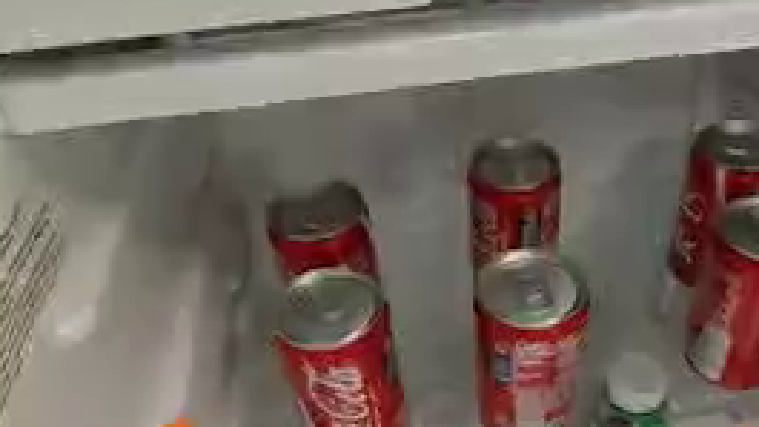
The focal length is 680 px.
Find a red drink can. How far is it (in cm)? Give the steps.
Location: (516, 179)
Endpoints: (471, 204), (559, 204)
Apparent size = 559 - 471 = 88 px
True size ≈ 5.3 cm
Depth = focal length · true size / apparent size = 680 · 5.3 / 88 = 41.0 cm
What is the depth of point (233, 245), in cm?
46.0
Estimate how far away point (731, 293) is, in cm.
36.4
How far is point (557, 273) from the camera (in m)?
0.337
